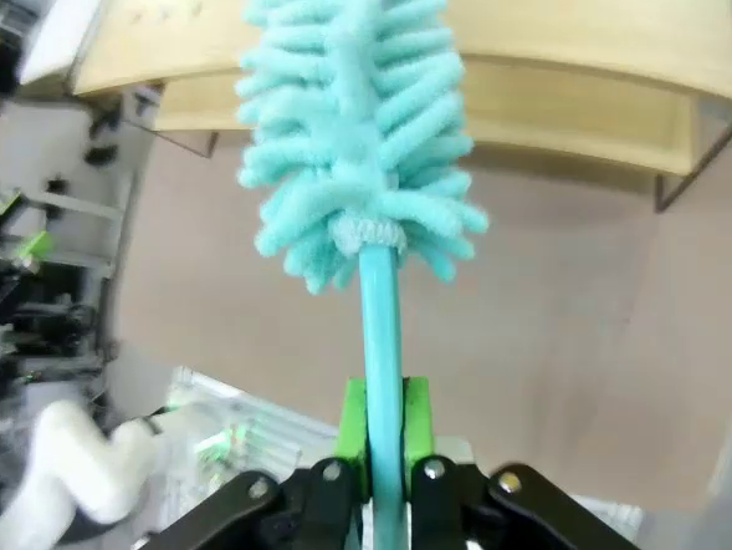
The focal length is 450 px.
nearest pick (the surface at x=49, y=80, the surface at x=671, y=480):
The surface at x=671, y=480.
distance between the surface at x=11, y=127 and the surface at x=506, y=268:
453.0 centimeters.
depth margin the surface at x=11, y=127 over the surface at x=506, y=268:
249.7 centimeters.
